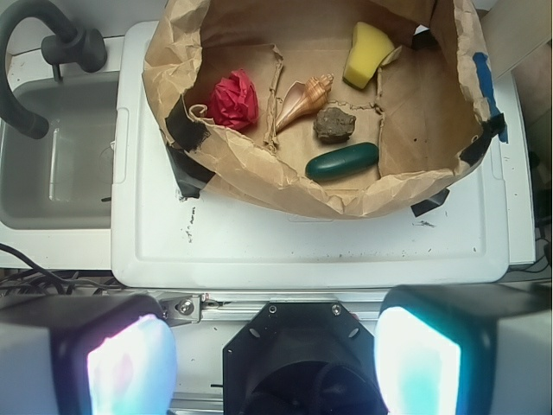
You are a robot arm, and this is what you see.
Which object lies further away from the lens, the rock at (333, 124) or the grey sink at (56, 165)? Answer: grey sink
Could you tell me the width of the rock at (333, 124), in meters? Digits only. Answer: 0.037
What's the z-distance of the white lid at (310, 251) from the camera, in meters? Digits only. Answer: 0.283
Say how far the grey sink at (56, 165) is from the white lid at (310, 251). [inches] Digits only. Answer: 14.6
